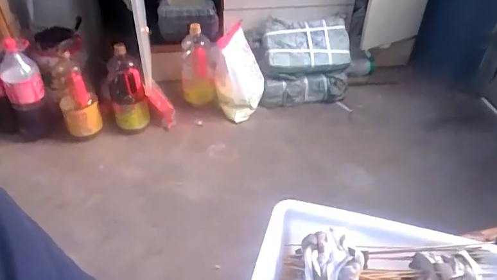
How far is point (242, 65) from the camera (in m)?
1.209
